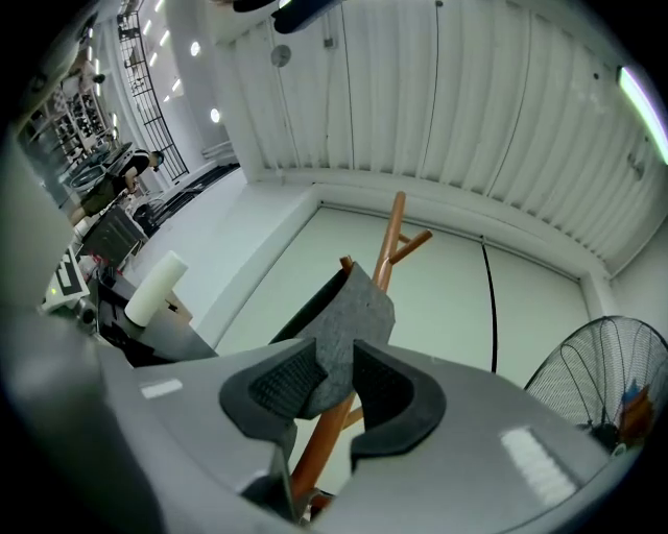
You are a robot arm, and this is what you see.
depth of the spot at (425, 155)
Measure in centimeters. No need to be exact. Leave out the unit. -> 118
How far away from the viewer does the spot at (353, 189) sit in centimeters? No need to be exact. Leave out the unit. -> 148
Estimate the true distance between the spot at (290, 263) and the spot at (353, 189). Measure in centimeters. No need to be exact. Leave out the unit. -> 94
